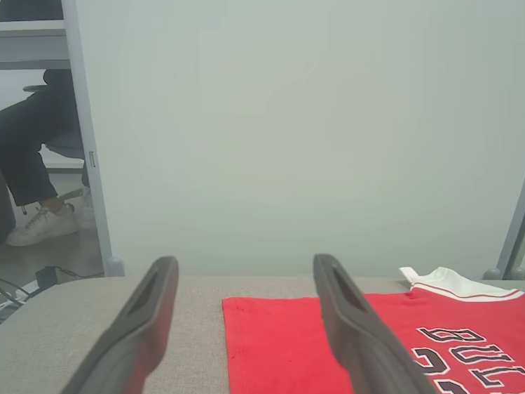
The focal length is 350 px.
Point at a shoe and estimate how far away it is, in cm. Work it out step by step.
Position in the image: (85, 225)
Edges: (81, 192), (87, 229)
Size in pixels = sqrt((87 - 81)^2 + (229 - 192)^2) = 37 px
Actual size: about 19.4 cm
Distance from the camera = focal length * actual size / size in pixels = 350 * 19.4 / 37 = 183.5 cm
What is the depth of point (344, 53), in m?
0.667
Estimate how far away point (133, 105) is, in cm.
71.8
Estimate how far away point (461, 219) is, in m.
0.798
